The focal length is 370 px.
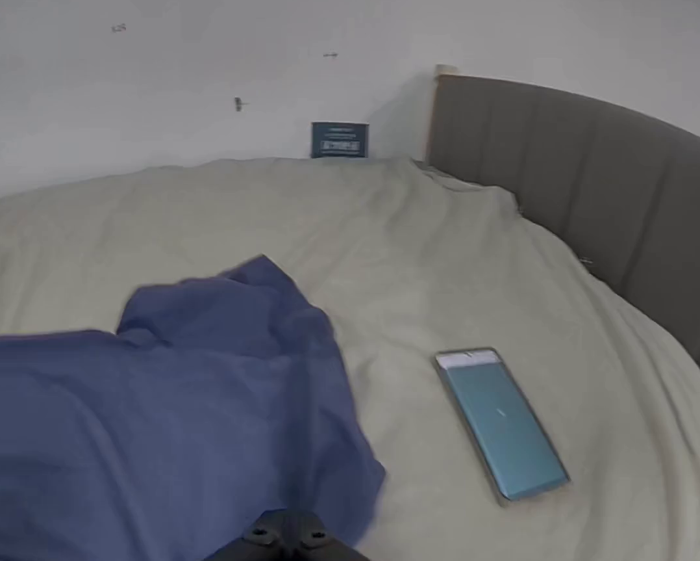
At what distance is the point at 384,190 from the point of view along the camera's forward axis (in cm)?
78.8

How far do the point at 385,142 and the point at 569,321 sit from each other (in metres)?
0.906

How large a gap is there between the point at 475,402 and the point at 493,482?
0.265 ft

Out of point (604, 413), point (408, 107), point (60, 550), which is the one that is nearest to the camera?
point (60, 550)

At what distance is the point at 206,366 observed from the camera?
0.263m

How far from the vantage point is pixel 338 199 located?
2.365ft

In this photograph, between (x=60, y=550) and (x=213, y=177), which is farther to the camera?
(x=213, y=177)

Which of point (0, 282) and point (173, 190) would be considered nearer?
point (0, 282)

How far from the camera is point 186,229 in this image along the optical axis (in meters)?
0.561

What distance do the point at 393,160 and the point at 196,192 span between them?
0.586m

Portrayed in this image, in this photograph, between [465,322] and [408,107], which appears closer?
[465,322]

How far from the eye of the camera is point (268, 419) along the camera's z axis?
0.228m

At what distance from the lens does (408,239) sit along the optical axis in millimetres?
570

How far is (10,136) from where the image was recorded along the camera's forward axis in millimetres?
793

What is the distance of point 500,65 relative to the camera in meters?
1.118

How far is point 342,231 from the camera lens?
57.9 cm

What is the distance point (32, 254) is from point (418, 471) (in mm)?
654

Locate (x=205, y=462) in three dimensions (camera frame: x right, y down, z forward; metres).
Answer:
(-0.090, 0.113, 0.200)

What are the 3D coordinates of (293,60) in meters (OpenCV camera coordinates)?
(-0.139, -0.664, 0.988)

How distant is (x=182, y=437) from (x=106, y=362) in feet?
0.377

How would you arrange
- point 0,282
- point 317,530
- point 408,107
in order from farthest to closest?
1. point 408,107
2. point 0,282
3. point 317,530

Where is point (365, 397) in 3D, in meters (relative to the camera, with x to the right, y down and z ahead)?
(0.015, 0.100, 0.307)

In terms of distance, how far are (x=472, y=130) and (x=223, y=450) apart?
911 millimetres
